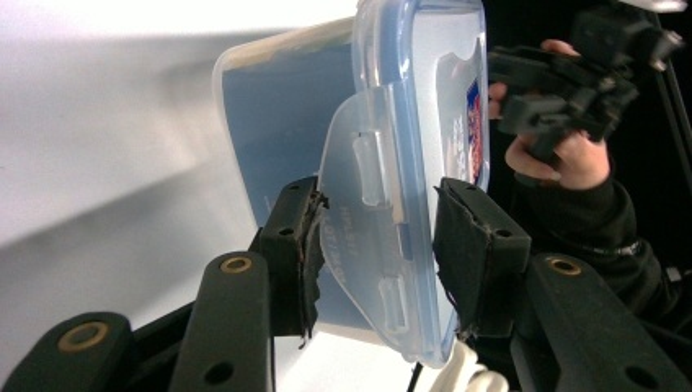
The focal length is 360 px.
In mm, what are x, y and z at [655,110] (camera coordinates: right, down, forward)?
(758, -211, 862)

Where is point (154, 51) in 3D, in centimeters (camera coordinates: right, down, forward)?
(-7.8, -5.9, 14.2)

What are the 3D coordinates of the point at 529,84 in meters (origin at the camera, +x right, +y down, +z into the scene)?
(0.148, -0.090, 0.283)

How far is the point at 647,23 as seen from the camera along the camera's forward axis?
0.229m

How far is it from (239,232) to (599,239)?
366mm

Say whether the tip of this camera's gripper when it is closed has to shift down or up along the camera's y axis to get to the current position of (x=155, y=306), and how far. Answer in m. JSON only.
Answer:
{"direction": "down", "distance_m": 0.028}

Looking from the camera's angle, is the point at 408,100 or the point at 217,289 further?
the point at 408,100

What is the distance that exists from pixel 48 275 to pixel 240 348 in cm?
8.0

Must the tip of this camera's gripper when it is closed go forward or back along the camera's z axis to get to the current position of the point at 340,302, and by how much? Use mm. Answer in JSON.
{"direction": "forward", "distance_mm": 23}

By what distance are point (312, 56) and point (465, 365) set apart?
0.298m

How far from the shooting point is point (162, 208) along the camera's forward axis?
126 mm

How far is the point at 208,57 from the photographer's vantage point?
0.164 metres

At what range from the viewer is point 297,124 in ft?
0.366

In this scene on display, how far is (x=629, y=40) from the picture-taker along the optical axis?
9.23 inches

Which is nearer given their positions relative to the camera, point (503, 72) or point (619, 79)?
point (619, 79)

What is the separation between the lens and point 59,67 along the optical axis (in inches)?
4.44

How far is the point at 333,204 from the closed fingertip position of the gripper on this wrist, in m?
0.017

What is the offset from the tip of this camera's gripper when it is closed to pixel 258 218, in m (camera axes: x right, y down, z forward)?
(-0.047, 0.002, 0.038)

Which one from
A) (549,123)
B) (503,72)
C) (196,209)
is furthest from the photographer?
(503,72)

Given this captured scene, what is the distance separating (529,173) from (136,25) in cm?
31.6

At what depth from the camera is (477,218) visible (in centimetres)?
7.9

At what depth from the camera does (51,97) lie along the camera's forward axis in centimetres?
10.8

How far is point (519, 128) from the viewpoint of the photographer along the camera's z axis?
241mm

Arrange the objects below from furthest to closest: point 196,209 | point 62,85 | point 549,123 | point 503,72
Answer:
point 503,72 > point 549,123 > point 196,209 > point 62,85

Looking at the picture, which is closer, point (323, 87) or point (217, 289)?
point (217, 289)

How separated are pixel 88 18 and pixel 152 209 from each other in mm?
72
